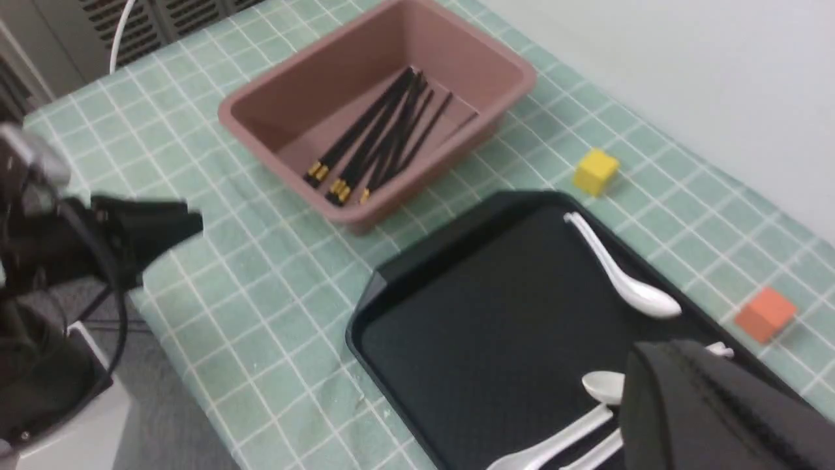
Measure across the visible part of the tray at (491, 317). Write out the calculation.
Actual size ~ 24.7 cm
Edge pixels: (530, 192), (582, 413)
Size in the image = sqrt((582 - 530)**2 + (413 - 192)**2) = 227 px
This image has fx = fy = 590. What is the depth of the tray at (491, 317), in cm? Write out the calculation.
Distance = focal length * actual size / size in the image = 590 * 24.7 / 227 = 64.2 cm
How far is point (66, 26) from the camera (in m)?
0.97
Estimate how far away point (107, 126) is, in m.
0.79
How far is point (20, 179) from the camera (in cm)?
42.5
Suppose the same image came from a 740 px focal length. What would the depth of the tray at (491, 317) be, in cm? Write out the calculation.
Distance = focal length * actual size / size in the image = 740 * 24.7 / 227 = 80.5 cm
